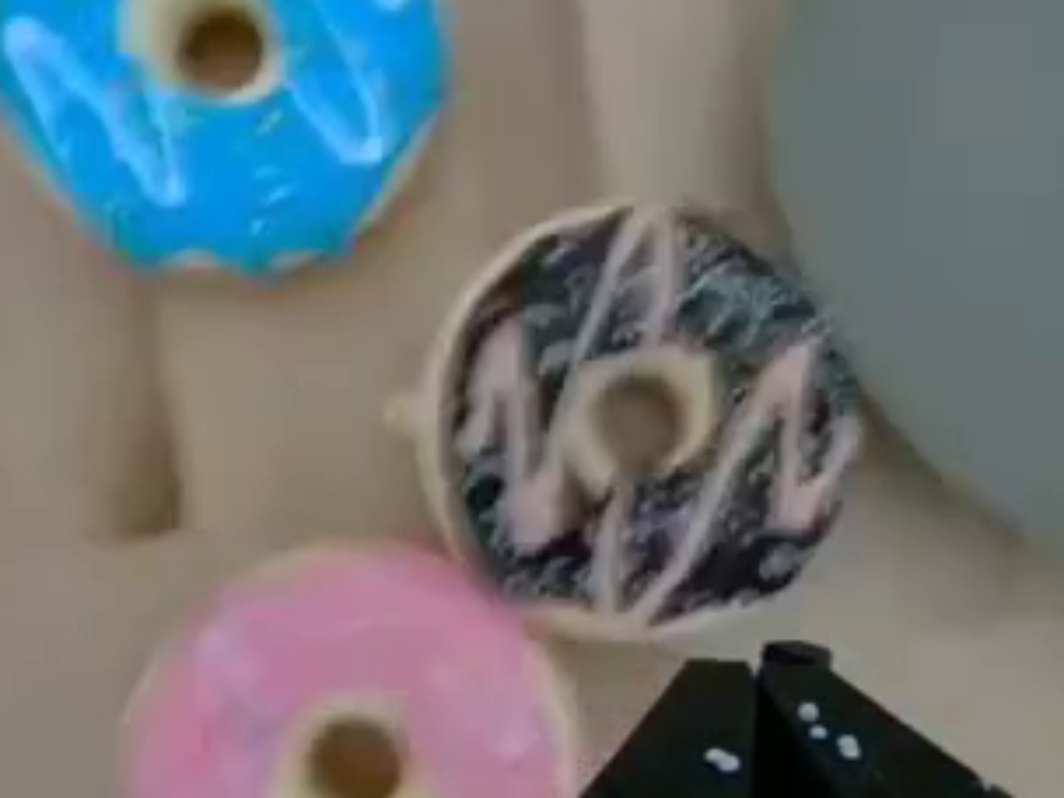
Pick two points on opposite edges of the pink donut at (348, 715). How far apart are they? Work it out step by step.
Actual size: about 7.8 cm
Edge pixels: (127, 731), (572, 731)
Size in pixels = 572 - 127 = 445 px
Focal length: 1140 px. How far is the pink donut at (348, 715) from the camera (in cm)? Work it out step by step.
Distance = focal length * actual size / size in pixels = 1140 * 7.8 / 445 = 20.0 cm
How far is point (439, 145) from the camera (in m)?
0.22
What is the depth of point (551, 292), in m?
0.20
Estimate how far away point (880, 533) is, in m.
0.23
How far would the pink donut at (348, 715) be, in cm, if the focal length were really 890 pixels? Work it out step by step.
Distance = focal length * actual size / size in pixels = 890 * 7.8 / 445 = 15.6 cm
